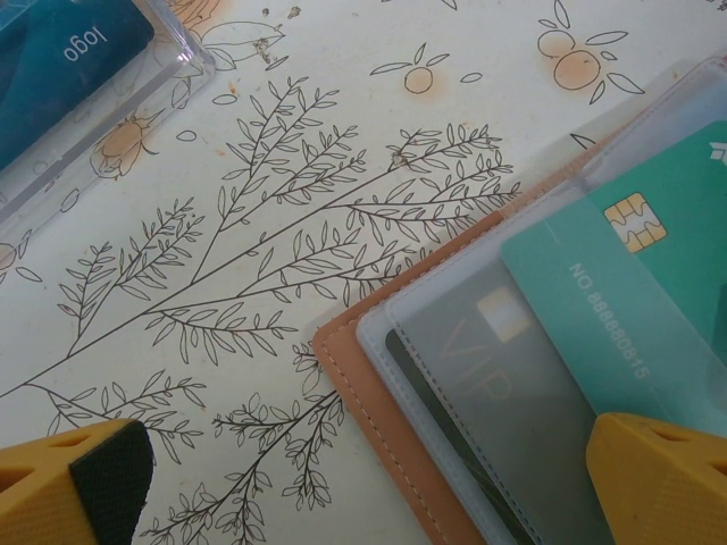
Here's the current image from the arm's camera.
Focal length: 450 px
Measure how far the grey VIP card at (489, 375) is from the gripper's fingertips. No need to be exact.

3 cm

